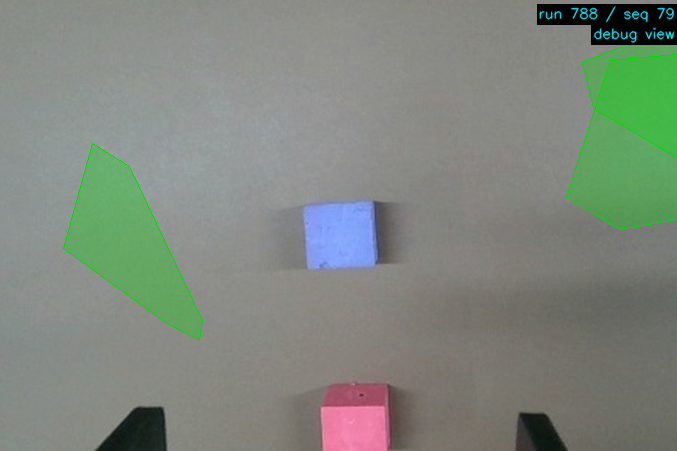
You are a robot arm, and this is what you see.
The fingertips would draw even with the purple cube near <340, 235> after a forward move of 14.6 inches.
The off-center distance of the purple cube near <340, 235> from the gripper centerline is 1.0 inches to the left.
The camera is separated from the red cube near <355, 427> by 21.6 inches.
